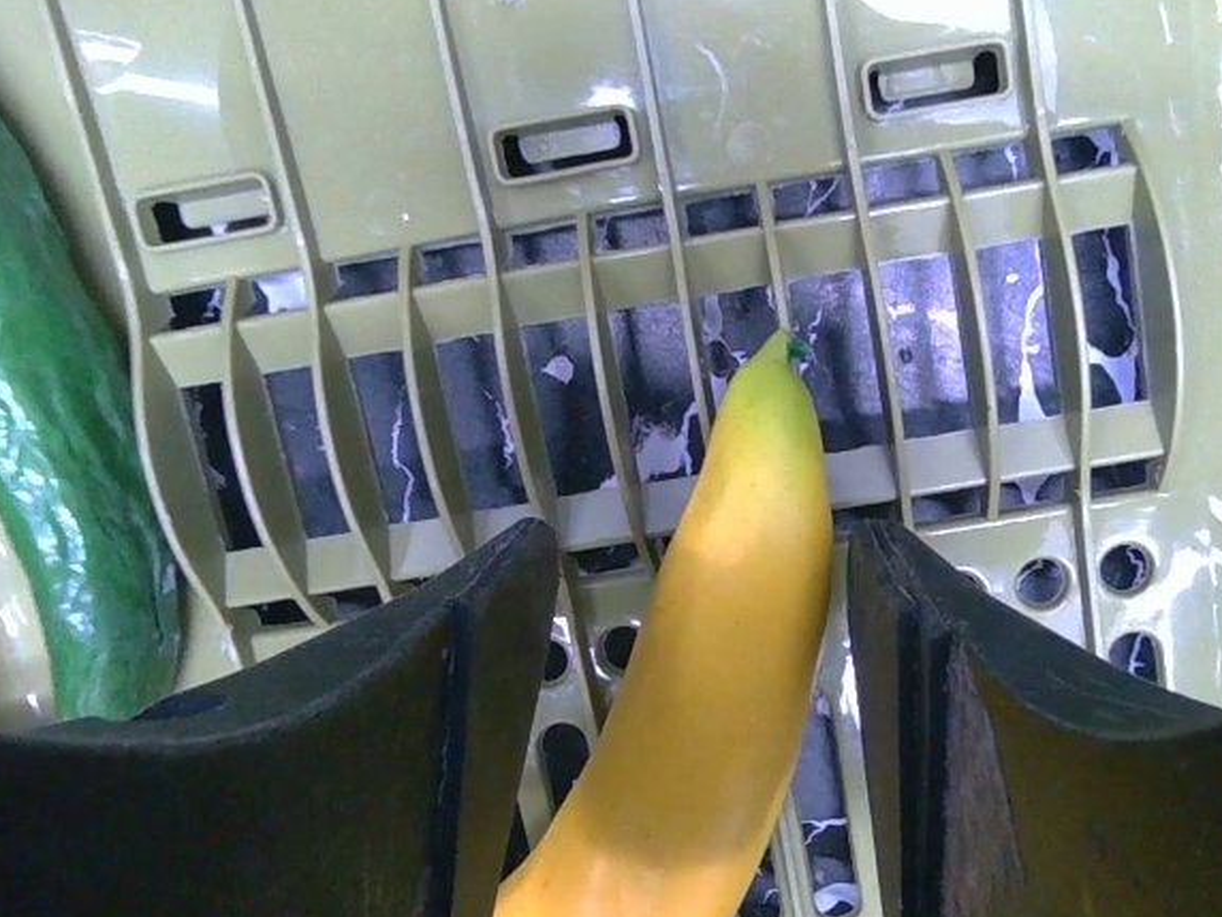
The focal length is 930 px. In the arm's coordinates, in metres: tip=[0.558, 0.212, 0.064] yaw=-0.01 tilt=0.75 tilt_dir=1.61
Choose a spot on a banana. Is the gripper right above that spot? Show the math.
Banana: pixel (639, 868)
Spot straight below the gripper: (699, 537)
Gap right in the picture ≈ -0.008 m
Gap up in the picture ≈ -0.047 m
Picture right, in the arm's axes = (cos(yaw), sin(yaw)) = (cos(-0.01), sin(-0.01)) = (1.000, -0.010)
Picture up, in the arm's axes = (-sin(yaw), cos(yaw)) = (0.010, 1.000)
Move = gap right · picture right + gap up · picture up = -0.008 · (1.000, -0.010) + (-0.047) · (0.010, 1.000) = (-0.008, -0.047) m
New position = tip + move = (0.558, 0.212) + (-0.008, -0.047) = (0.550, 0.165) m
Distance to move = √((-0.008)² + (-0.047)²) = 0.048 m
Lined up (within 0.02 m)? 0.048 ≥ 0.02, so no
